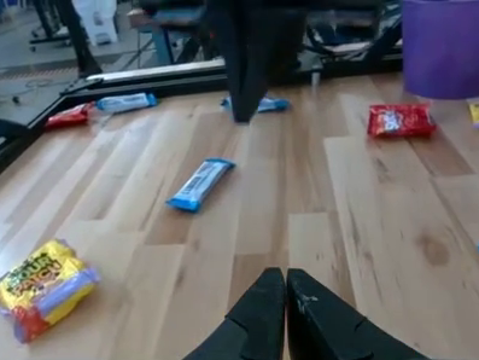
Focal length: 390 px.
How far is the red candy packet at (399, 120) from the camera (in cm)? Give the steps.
True size ≈ 6.7 cm
Edge pixels: (369, 120), (431, 120)
Size in pixels = 431 − 369 = 62 px
Distance from the camera = focal length × true size / size in pixels = 390 × 6.7 / 62 = 42.1 cm
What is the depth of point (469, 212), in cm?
32.0
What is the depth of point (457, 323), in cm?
23.9
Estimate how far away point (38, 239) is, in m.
0.37
